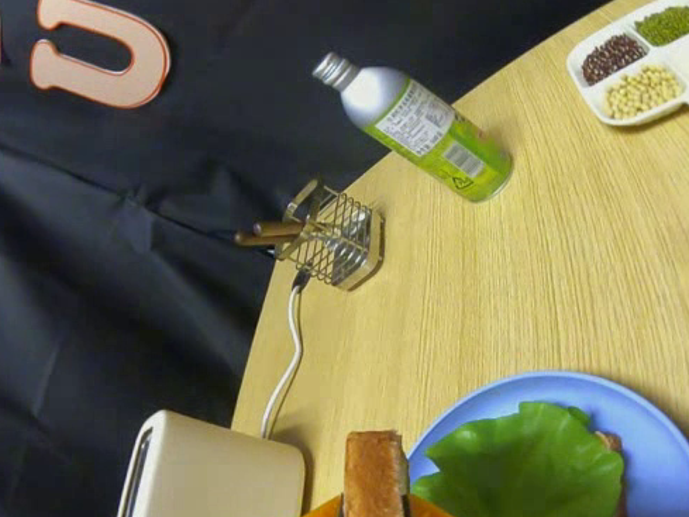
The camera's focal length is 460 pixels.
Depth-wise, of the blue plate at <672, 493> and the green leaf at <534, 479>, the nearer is the blue plate.
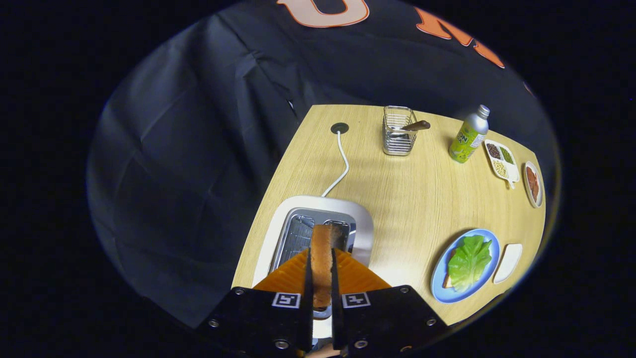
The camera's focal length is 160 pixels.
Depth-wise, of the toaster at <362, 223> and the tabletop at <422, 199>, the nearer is the toaster.
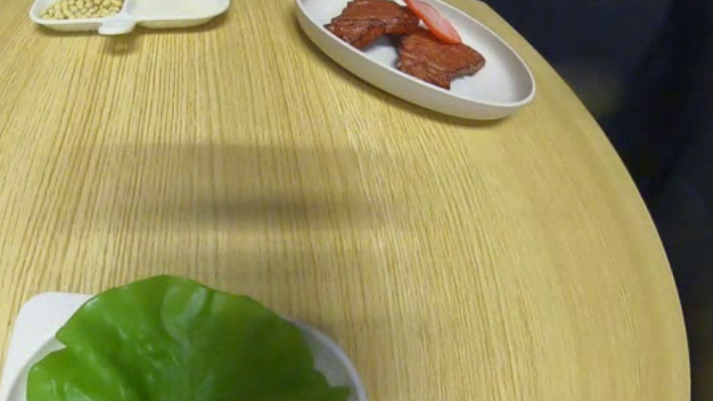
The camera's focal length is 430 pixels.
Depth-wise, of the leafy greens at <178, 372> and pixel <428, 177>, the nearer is the leafy greens at <178, 372>.
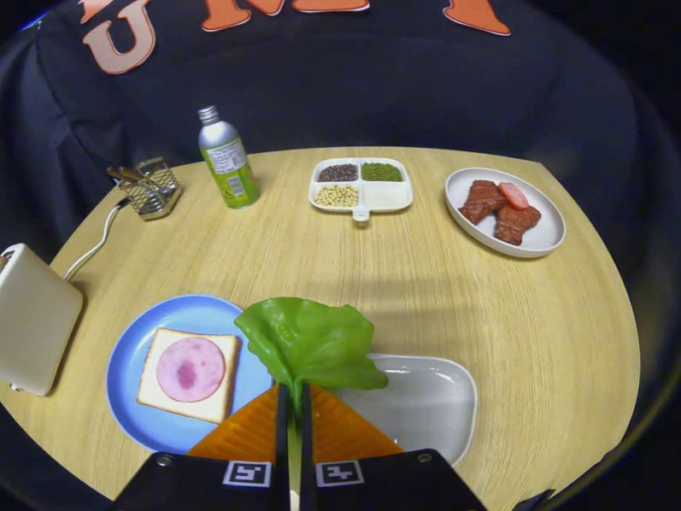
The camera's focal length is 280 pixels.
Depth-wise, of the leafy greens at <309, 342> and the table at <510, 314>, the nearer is the leafy greens.
